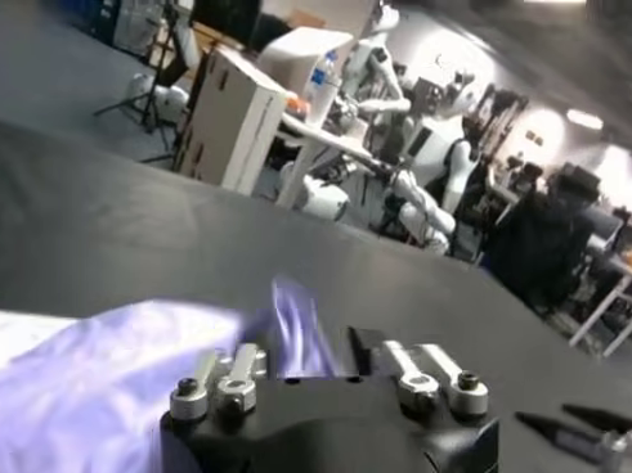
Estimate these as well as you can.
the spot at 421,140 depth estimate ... 212 centimetres
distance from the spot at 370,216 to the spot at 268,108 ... 270 centimetres
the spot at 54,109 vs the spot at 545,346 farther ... The spot at 54,109
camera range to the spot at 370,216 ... 390 centimetres
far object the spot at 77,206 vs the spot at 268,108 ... The spot at 268,108
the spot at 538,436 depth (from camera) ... 44 centimetres
